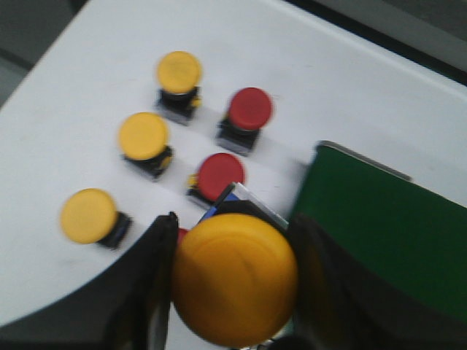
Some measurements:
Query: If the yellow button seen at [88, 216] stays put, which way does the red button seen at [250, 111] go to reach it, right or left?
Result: left
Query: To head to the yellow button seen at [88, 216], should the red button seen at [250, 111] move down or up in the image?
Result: down
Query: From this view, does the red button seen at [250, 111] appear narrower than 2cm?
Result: Nope.
